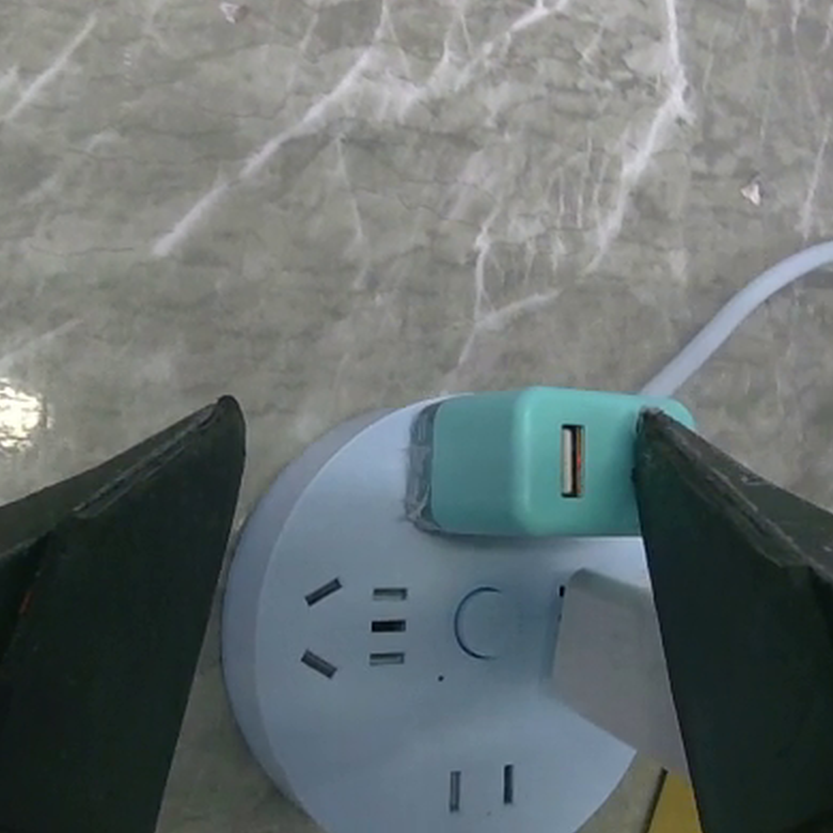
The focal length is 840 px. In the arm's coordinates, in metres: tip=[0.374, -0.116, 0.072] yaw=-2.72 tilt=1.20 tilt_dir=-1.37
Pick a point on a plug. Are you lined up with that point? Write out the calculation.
Plug: pixel (532, 460)
Where the gripper would land if it went straight down: (418, 432)
Gap right in the image ≈ 0.010 m
Gap up in the image ≈ -0.007 m
Image right, in the arm's axes = (cos(yaw), sin(yaw)) = (cos(-2.72), sin(-2.72)) = (-0.912, -0.409)
Image up, in the arm's axes = (-sin(yaw), cos(yaw)) = (0.409, -0.912)
Move = gap right × image right + gap up × image up = 0.010 × (-0.912, -0.409) + (-0.007) × (0.409, -0.912) = (-0.012, 0.002) m
Target = tip + move = (0.374, -0.116) + (-0.012, 0.002) = (0.362, -0.114) m
Distance to move = √((-0.012)² + 0.002²) = 0.012 m
Lined up (within 0.02 m)? 0.012 < 0.02, so yes
